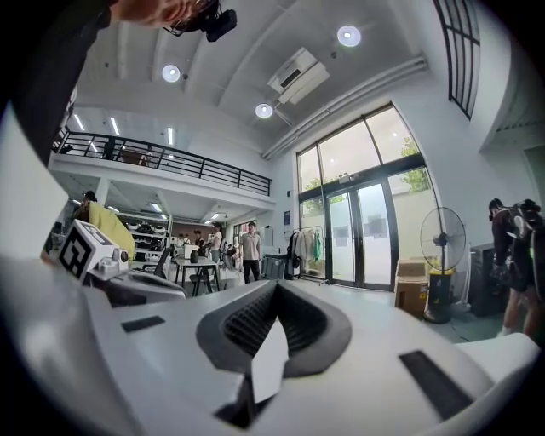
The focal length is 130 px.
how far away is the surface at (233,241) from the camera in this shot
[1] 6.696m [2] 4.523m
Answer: 1
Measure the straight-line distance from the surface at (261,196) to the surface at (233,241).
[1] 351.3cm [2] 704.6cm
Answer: 1
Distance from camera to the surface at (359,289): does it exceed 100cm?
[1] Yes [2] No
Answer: 1
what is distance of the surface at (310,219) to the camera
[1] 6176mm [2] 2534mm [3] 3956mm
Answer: 3
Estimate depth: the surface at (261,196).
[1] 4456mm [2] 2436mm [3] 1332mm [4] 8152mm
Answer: 1
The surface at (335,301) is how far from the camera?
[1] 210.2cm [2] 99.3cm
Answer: 1
